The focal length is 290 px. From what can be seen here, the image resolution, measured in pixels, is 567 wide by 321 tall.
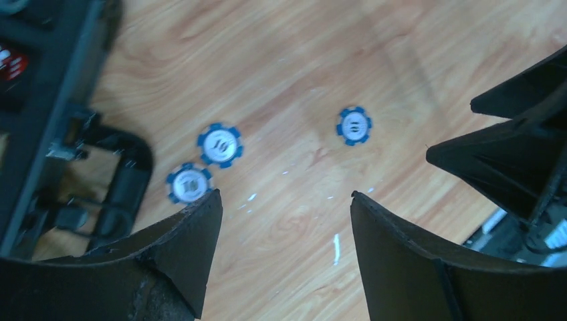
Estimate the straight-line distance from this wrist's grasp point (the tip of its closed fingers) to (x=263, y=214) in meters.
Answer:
0.13

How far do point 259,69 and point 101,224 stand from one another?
17.7 centimetres

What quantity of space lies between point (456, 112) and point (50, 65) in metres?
0.37

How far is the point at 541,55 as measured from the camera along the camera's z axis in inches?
14.23

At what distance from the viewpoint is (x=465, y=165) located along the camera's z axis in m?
0.20

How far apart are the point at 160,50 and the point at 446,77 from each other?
0.29 m

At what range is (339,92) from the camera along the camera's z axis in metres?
0.28

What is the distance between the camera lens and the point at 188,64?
9.41 inches

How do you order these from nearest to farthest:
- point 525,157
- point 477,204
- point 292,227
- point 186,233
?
point 186,233 < point 525,157 < point 292,227 < point 477,204

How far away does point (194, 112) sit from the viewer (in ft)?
0.80

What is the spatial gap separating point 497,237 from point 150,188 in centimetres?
41.0

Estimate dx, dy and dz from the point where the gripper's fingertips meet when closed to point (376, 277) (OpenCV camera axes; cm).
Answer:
(3.4, 2.5, -4.2)

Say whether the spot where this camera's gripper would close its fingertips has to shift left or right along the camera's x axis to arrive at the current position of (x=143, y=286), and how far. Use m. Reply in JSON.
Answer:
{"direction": "left", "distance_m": 0.032}

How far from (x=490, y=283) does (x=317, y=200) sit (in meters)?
0.24

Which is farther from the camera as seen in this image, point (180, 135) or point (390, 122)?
point (390, 122)

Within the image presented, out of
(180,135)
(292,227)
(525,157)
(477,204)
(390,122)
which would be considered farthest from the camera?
(477,204)

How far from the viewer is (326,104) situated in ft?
0.92

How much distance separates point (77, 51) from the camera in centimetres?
17.2

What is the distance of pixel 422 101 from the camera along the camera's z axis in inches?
12.32

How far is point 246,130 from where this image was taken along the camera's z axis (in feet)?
0.85

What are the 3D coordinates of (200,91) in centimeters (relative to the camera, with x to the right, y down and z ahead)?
(-7.5, -6.1, 24.4)

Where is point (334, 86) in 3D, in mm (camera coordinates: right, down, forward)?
(44, -74, 280)

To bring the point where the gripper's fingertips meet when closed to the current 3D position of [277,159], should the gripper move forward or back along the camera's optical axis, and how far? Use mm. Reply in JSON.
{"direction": "forward", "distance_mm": 120}

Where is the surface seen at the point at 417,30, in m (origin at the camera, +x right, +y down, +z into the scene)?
(0.136, -0.140, 0.303)

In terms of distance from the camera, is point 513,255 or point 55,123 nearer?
point 55,123

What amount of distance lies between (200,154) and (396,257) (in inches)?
7.69

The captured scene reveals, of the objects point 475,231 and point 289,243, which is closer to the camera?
point 289,243
